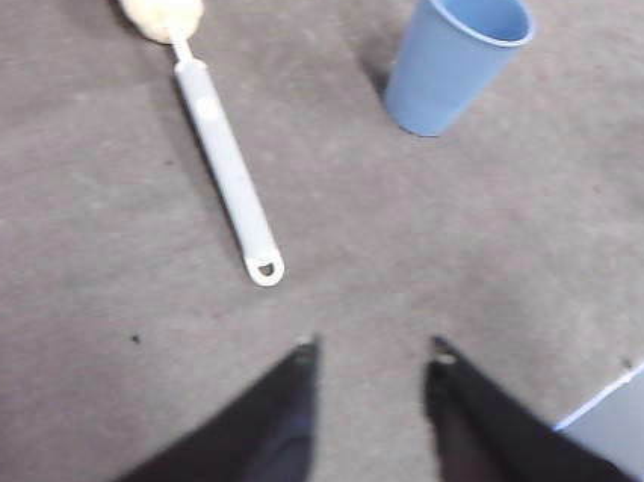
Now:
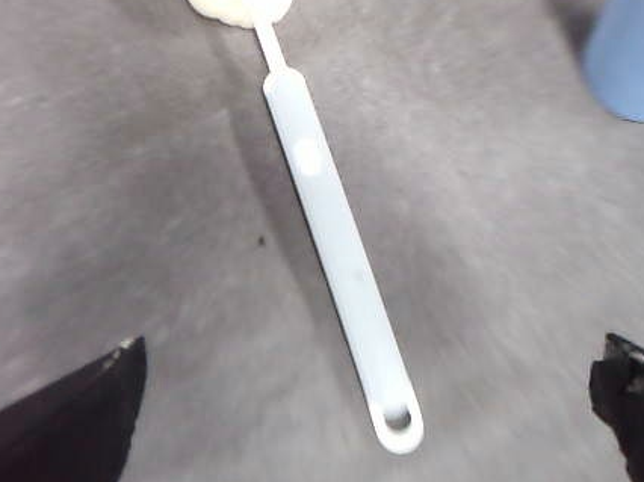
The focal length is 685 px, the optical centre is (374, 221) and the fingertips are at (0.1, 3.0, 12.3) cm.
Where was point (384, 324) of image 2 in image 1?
[258, 210]
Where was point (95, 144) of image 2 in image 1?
[49, 90]
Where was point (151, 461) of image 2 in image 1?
[89, 275]
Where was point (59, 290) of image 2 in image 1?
[21, 169]
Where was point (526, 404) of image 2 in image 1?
[350, 272]
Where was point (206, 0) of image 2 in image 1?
[139, 14]
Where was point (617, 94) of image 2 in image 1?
[405, 113]
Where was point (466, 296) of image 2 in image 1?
[310, 212]
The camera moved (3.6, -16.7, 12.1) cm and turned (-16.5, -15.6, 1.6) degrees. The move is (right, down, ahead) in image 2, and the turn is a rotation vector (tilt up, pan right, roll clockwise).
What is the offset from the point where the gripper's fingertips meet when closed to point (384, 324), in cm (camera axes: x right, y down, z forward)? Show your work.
In image 1: (258, 210)
Lens distortion: small
With the camera's turn undone = (258, 210) rotated by (16.5, 15.6, -1.6) degrees = (443, 7)
Disparity in y = 7 - 324 = -317 px
Pixels from centre = 7 - 221 = -214 px
Depth = (focal length * move down - pixels from centre * move ahead) / disparity = (685 * (-16.7) - (-214) * 12.1) / (-317) = (-11439.5 - (-2589.4)) / (-317) = -8850.1 / (-317) = 27.9 cm
Right of the camera = (x - centre x) * depth / focal length = (384 - 374) * 27.9 / 685 = 0.4 cm
Down from the camera = (y - centre y) * depth / focal length = (324 - 221) * 27.9 / 685 = 4.2 cm
From the fingertips = (right, down, depth) - fingertips = (0.4, 4.2, 27.9) - (0.1, 3.0, 12.3) = (0.3, 1.2, 15.6) cm
Is that point where the fingertips would close? no
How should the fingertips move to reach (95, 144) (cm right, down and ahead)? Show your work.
In image 1: (49, 90)
Lens distortion: small
With the camera's turn undone = (49, 90) rotated by (16.5, 15.6, -1.6) degrees = (231, -104)
Disparity in y = -104 - 144 = -248 px
Pixels from centre = -104 - 221 = -325 px
Depth = (focal length * move down - pixels from centre * move ahead) / disparity = (685 * (-16.7) - (-325) * 12.1) / (-248) = (-11439.5 - (-3932.5)) / (-248) = -7507 / (-248) = 30.3 cm
Right of the camera = (x - centre x) * depth / focal length = (95 - 374) * 30.3 / 685 = -12.3 cm
Down from the camera = (y - centre y) * depth / focal length = (144 - 221) * 30.3 / 685 = -3.4 cm
From the fingertips = (right, down, depth) - fingertips = (-12.3, -3.4, 30.3) - (0.1, 3.0, 12.3) = (-12.4, -6.4, 18.0) cm
Is that point where the fingertips would close? no
